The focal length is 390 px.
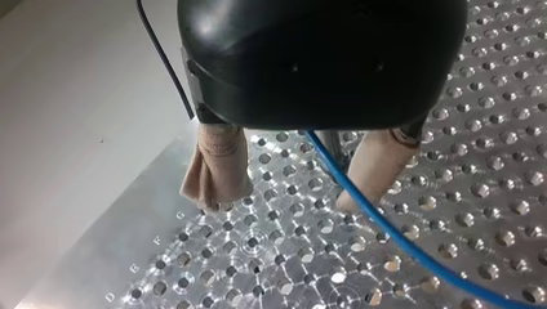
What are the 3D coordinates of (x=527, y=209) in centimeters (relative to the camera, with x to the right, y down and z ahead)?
(12.8, 2.2, 20.2)

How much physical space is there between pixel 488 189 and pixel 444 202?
0.024 meters

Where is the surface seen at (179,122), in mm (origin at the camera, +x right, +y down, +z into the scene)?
(-312, -139, 1248)

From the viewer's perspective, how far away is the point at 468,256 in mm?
195

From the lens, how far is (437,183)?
0.220 metres

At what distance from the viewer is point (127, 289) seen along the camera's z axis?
0.227 meters

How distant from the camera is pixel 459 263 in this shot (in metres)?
0.194

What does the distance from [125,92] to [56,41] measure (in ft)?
1.883

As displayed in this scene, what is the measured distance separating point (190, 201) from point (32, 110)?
1492mm

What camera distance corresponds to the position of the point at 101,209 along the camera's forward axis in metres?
1.132

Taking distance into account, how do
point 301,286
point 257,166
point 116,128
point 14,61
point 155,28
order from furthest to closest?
point 14,61 → point 155,28 → point 116,128 → point 257,166 → point 301,286

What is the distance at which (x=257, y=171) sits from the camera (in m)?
0.252

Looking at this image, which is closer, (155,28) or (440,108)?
(440,108)

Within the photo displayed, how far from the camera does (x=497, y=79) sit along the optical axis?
0.824ft

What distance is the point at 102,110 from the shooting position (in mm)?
1360

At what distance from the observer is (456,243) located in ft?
0.656

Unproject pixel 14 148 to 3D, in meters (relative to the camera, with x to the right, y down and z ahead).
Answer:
(-0.911, -0.062, 1.360)

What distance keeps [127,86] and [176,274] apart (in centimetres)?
131.2

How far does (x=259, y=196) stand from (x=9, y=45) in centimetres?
201.1

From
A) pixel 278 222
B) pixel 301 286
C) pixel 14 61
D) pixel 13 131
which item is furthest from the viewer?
pixel 14 61

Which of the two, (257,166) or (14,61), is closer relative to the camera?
(257,166)

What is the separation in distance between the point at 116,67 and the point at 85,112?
0.218 meters

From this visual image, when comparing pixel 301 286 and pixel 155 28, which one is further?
pixel 155 28
